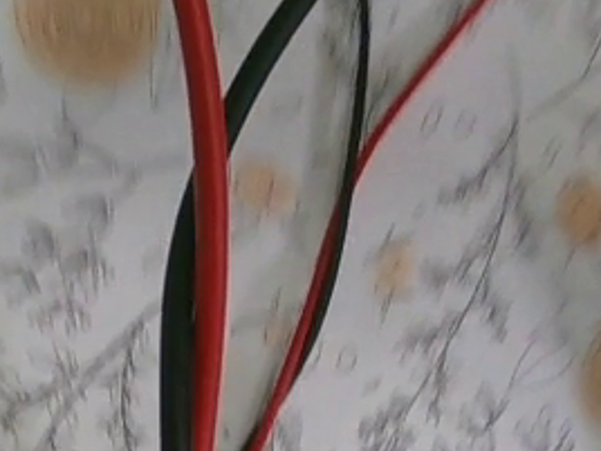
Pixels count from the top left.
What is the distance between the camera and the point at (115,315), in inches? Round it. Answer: That's 9 inches.
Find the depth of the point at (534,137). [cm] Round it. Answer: 28 centimetres from the camera.
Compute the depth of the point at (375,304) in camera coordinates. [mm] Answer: Approximately 261 millimetres.
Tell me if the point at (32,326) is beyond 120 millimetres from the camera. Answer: yes
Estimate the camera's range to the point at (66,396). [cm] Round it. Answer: Roughly 23 centimetres from the viewpoint.
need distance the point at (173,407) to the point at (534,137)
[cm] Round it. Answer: Roughly 22 centimetres.
